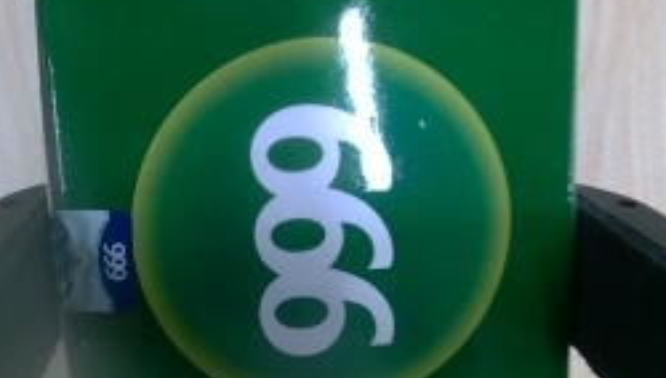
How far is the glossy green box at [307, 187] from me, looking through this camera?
7.8 cm.

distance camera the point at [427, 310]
8.3 cm.

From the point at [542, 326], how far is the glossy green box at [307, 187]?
4.0 cm.

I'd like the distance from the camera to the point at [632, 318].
8.2 cm.

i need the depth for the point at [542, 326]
8.8 cm.

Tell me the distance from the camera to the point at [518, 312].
8.6 cm.

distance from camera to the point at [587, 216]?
8.8 cm.

